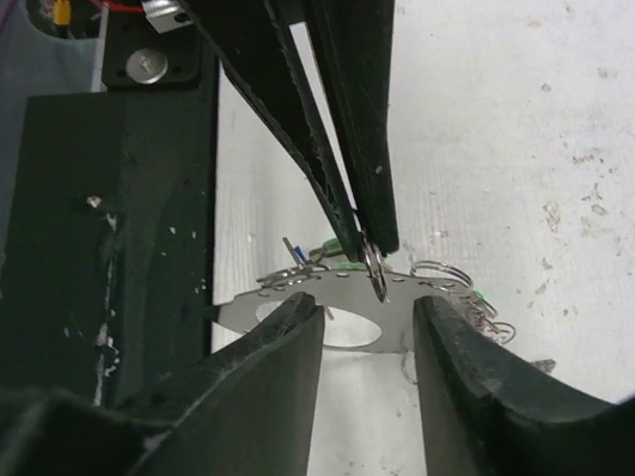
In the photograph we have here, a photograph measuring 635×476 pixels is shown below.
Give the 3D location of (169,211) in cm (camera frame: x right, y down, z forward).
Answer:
(-9.8, -1.8, 36.3)

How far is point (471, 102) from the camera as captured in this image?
0.368 m

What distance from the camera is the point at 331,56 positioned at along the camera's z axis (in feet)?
0.380

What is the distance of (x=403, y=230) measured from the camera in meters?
0.341

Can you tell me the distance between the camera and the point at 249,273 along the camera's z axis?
343mm

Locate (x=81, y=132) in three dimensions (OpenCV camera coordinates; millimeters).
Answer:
(-165, -75, 387)

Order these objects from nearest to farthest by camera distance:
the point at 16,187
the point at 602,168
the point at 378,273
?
the point at 378,273 < the point at 602,168 < the point at 16,187

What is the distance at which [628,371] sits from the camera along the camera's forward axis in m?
0.297

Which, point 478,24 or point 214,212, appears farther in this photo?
point 478,24

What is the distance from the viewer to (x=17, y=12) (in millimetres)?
430

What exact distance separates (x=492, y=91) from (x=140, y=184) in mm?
258

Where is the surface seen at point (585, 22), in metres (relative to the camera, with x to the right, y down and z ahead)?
(0.208, -0.168, 0.381)

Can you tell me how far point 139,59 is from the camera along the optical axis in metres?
0.398

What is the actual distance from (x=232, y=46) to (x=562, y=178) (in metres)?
0.296

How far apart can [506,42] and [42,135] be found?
0.345 metres

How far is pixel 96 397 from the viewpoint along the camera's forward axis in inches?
12.84

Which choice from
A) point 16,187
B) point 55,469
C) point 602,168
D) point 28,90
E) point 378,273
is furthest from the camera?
point 28,90

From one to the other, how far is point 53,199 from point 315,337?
30.2cm

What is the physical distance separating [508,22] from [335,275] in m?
0.320

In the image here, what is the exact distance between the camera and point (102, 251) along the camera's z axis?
35.7cm

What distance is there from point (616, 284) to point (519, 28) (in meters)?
0.207

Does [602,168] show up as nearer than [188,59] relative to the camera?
Yes

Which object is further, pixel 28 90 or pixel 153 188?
pixel 28 90
